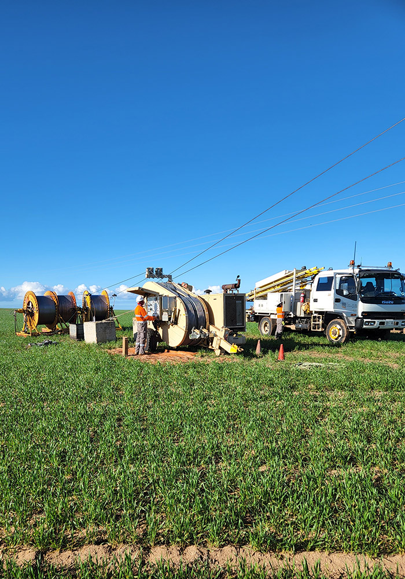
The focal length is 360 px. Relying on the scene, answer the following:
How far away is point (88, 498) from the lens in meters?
3.78

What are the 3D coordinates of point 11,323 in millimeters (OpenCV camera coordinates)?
(-19444, 3442, 36750)

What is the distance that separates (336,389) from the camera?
8.41 m

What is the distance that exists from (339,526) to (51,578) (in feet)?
8.34

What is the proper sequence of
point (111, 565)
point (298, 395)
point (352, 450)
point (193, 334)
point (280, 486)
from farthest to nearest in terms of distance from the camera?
point (193, 334)
point (298, 395)
point (352, 450)
point (280, 486)
point (111, 565)

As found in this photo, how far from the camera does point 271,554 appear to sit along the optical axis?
3.17 meters

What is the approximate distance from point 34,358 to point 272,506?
36.8ft

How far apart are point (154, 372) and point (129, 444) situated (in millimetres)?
5021

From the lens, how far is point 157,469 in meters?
4.39

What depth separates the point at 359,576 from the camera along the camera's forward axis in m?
2.83

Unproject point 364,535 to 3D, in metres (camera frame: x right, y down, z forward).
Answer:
(1.47, 2.23, 3.28)

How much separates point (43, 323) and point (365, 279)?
1762 cm

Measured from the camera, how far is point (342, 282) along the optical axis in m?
16.1

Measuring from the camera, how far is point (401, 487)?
13.1 ft

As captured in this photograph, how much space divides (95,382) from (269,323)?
42.0 ft

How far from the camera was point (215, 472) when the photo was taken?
173 inches

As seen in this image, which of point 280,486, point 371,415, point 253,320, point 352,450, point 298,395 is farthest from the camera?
point 253,320

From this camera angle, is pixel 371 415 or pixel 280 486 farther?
pixel 371 415

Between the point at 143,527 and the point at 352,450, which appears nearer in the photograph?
the point at 143,527

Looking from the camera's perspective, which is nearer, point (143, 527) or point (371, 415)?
point (143, 527)

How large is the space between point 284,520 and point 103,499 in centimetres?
186

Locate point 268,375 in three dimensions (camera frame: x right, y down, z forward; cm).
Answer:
(170, 223, 938)

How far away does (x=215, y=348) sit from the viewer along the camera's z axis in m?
12.8
